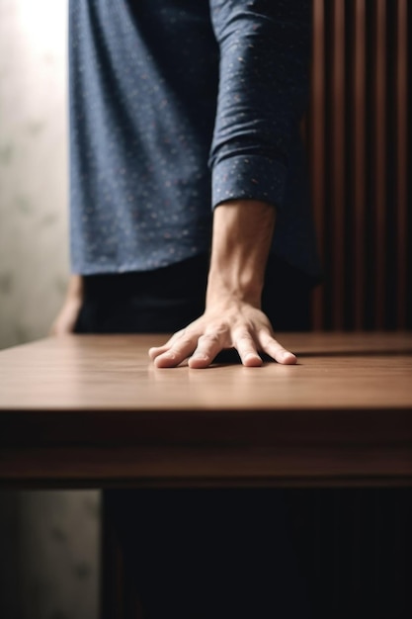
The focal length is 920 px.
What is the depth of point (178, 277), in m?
1.476
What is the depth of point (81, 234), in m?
1.571
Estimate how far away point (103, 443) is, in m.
0.759
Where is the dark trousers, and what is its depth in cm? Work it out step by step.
Position in the image: (183, 299)
Edges: (84, 305), (309, 293)
Span in the image = sqrt((309 - 84)^2 + (305 - 293)^2) = 225 px
Real span ≈ 37.8 cm
Depth = focal length * real span / span in the image = 920 * 37.8 / 225 = 154.6 cm
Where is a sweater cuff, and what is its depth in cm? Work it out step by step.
Position in the image: (248, 180)
Edges: (211, 180), (285, 180)
Span in the image = 285 - 211 = 74 px
Real span ≈ 9.5 cm
Depth = focal length * real span / span in the image = 920 * 9.5 / 74 = 118.1 cm
